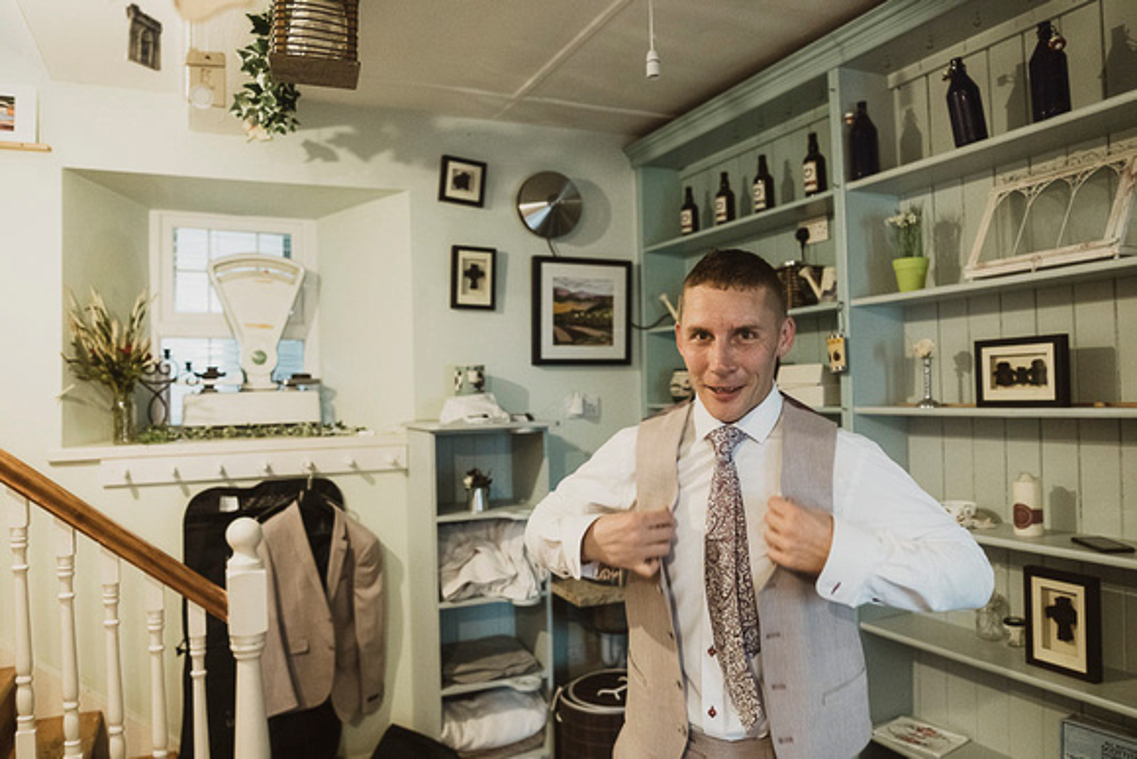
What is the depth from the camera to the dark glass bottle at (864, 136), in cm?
267.2
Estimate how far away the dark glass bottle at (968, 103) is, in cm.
235.4
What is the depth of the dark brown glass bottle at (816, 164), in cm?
290.9
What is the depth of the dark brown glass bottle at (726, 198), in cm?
343.0
